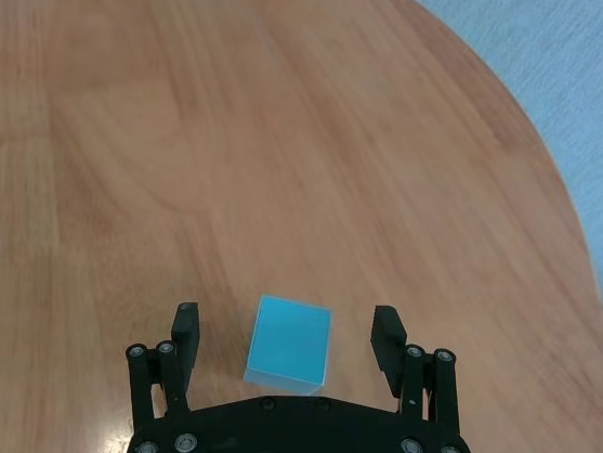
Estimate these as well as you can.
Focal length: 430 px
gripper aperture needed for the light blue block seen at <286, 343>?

Around 31 mm

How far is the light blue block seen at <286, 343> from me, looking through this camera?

Around 169 mm

